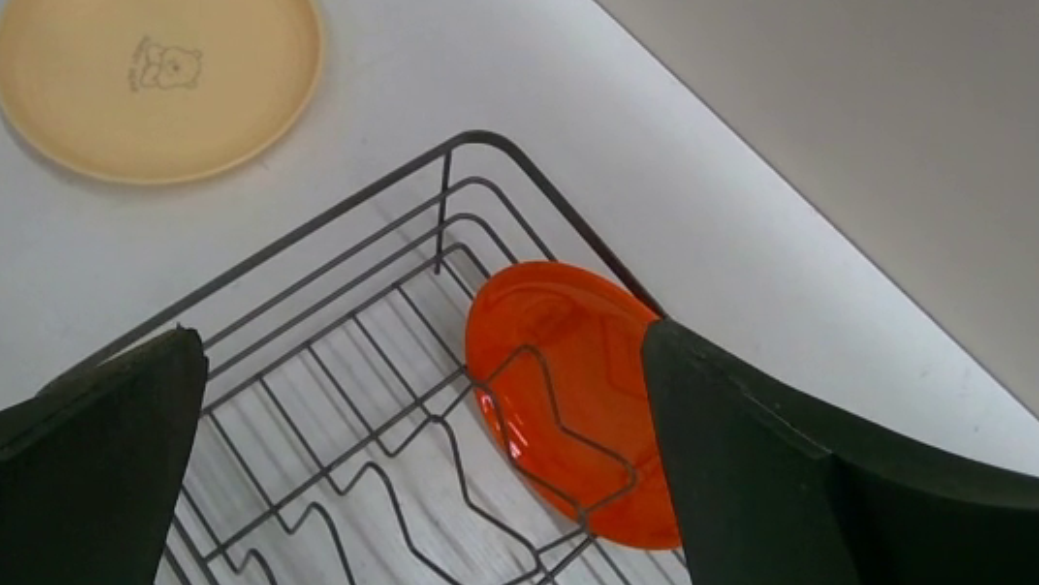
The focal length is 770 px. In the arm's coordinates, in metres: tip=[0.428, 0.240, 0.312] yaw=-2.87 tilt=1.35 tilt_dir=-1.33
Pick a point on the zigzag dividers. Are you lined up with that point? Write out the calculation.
Zigzag dividers: at (336, 531)
Where the gripper would land if lowered vertically: (357, 525)
Offset right in the image ≈ -0.012 m
Offset up in the image ≈ -0.004 m
Image right, in the arm's axes = (cos(yaw), sin(yaw)) = (cos(-2.87), sin(-2.87)) = (-0.963, -0.268)
Image up, in the arm's axes = (-sin(yaw), cos(yaw)) = (0.268, -0.963)
Move = offset right × image right + offset up × image up = -0.012 × (-0.963, -0.268) + (-0.004) × (0.268, -0.963) = (0.010, 0.007) m
Target = tip + move = (0.428, 0.240) + (0.010, 0.007) = (0.438, 0.247) m
Distance to move = √(0.010² + 0.007²) = 0.012 m
Lined up (within 0.02 m)? 0.012 < 0.02, so yes
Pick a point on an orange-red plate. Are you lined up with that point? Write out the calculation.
Orange-red plate: at (572, 392)
Where the gripper would land if lowered vertically: (357, 525)
Offset right in the image ≈ 0.096 m
Offset up in the image ≈ 0.052 m
Image right, in the arm's axes = (cos(yaw), sin(yaw)) = (cos(-2.87), sin(-2.87)) = (-0.963, -0.268)
Image up, in the arm's axes = (-sin(yaw), cos(yaw)) = (0.268, -0.963)
Move = offset right × image right + offset up × image up = 0.096 × (-0.963, -0.268) + 0.052 × (0.268, -0.963) = (-0.079, -0.076) m
Target = tip + move = (0.428, 0.240) + (-0.079, -0.076) = (0.349, 0.164) m
Distance to move = √((-0.079)² + (-0.076)²) = 0.110 m
Lined up (within 0.02 m)? 0.110 ≥ 0.02, so no
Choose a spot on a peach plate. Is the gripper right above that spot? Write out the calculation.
Peach plate: at (156, 53)
Where the gripper would land if lowered vertically: (357, 525)
Offset right in the image ≈ -0.146 m
Offset up in the image ≈ 0.285 m
Image right, in the arm's axes = (cos(yaw), sin(yaw)) = (cos(-2.87), sin(-2.87)) = (-0.963, -0.268)
Image up, in the arm's axes = (-sin(yaw), cos(yaw)) = (0.268, -0.963)
Move = offset right × image right + offset up × image up = -0.146 × (-0.963, -0.268) + 0.285 × (0.268, -0.963) = (0.217, -0.235) m
Target = tip + move = (0.428, 0.240) + (0.217, -0.235) = (0.645, 0.005) m
Distance to move = √(0.217² + (-0.235)²) = 0.320 m
Lined up (within 0.02 m)? 0.320 ≥ 0.02, so no
